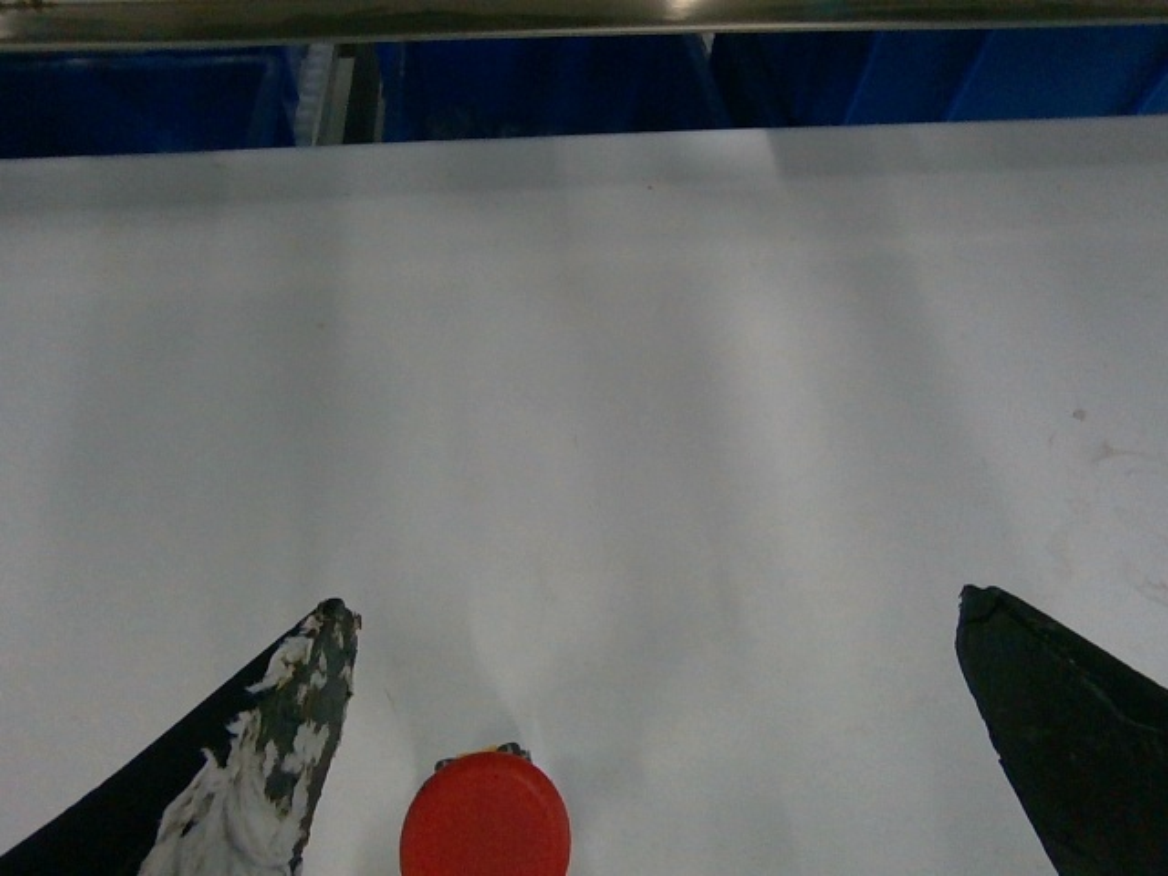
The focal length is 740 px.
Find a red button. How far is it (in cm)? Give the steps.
Pixel: (484, 822)
Edge pixels: (409, 809), (566, 809)
Size in pixels = 566 - 409 = 157 px
True size ≈ 3.3 cm
Depth = focal length × true size / size in pixels = 740 × 3.3 / 157 = 15.6 cm
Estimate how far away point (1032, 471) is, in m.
0.29
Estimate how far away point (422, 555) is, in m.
0.26
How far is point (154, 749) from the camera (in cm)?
7.1
